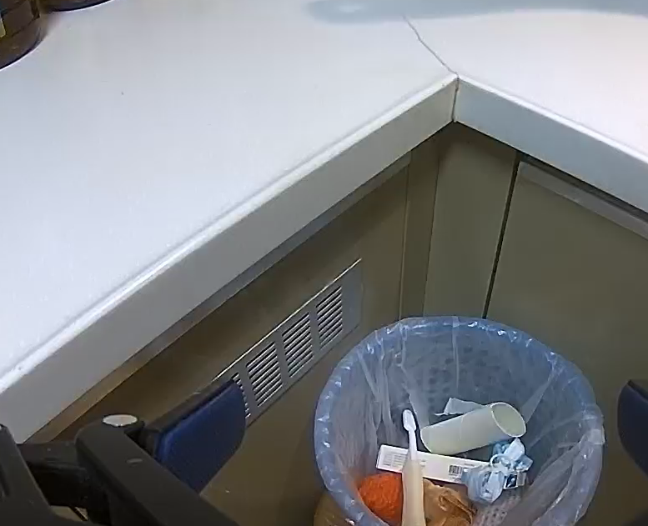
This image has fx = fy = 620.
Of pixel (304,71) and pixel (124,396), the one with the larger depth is pixel (304,71).
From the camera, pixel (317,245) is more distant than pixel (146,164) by 73 mm.
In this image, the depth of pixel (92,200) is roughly 345 mm.
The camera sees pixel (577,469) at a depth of 459 mm.
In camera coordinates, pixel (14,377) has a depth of 257 mm.
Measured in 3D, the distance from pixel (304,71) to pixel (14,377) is 292 mm.
